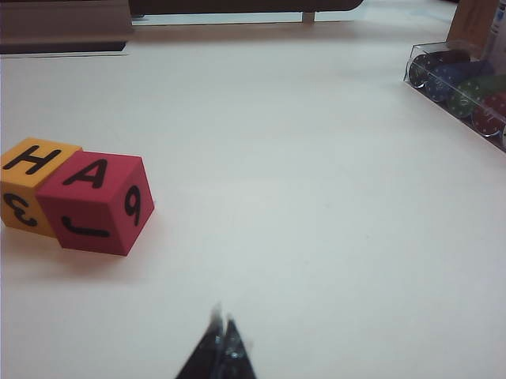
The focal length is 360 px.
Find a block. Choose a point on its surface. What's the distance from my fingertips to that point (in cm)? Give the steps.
Where the fingertips would meet: pixel (223, 328), depth: about 9.6 cm
Block: pixel (30, 162), depth: about 25.7 cm
Forward = object depth - fingertip depth = 25.7 - 9.6 = 16.1 cm
Right of the fingertips: about -15.3 cm
Down from the fingertips: about -5.6 cm
Distance = sqrt(forward^2 + right^2 + down^2) = sqrt(16.1^2 + (-15.3)^2 + (-5.6)^2) = 22.9 cm
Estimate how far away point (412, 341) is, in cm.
20.7
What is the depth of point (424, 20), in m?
0.719
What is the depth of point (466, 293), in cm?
23.2
